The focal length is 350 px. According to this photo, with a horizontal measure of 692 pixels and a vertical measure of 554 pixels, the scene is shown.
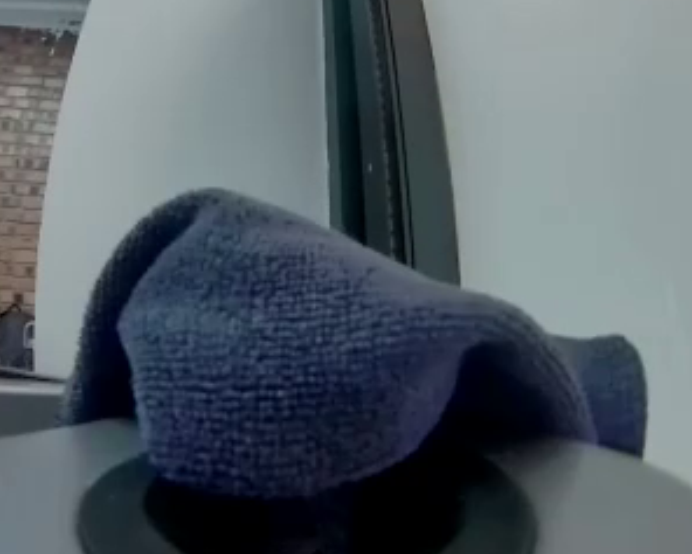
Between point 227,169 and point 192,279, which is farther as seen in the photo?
point 227,169

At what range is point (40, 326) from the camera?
0.246 m

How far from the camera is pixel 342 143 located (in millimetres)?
331

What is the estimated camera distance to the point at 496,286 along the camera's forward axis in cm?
29.0

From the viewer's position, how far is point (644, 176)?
180 mm

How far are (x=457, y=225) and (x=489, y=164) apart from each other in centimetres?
6.5

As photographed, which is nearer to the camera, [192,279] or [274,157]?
[192,279]

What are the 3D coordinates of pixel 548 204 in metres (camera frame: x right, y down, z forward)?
(0.151, -0.050, 0.243)

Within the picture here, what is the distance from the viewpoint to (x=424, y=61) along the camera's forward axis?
32.6cm

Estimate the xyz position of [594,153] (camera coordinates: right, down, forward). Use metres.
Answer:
(0.171, -0.078, 0.206)

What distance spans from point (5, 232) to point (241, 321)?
1.945 meters

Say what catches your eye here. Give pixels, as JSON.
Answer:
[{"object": "cloth", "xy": [293, 351]}]

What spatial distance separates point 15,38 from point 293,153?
83.87 inches

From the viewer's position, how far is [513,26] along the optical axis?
9.51 inches

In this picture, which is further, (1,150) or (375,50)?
(1,150)

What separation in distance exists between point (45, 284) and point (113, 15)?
0.931 ft

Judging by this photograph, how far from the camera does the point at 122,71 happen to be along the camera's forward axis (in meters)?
0.273

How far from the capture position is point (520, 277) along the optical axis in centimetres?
27.0
